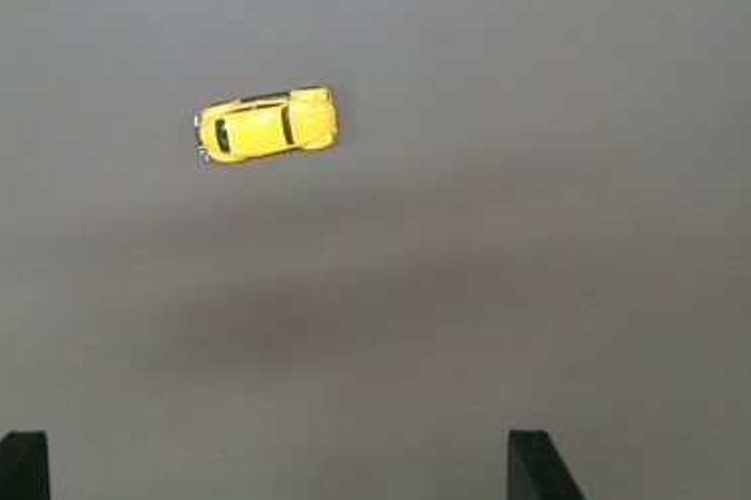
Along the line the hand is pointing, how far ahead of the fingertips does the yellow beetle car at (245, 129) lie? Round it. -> Something like 43 cm.
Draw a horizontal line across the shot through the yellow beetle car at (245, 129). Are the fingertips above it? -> No.
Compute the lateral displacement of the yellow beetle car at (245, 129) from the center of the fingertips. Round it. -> About 5 cm left, I think.
